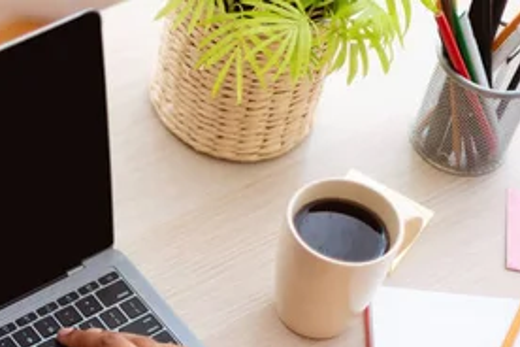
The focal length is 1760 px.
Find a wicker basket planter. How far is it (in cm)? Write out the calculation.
Pixel: (221, 112)
Endpoints: (155, 76), (306, 134)
Span in the image = √((306 - 155)² + (134 - 76)²) = 162 px
Physical span ≈ 13.4 cm
Depth = focal length · physical span / span in the image = 1760 · 13.4 / 162 = 145.6 cm
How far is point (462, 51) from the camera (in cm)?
142.8
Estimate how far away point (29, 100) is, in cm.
128.6
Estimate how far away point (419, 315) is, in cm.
139.8
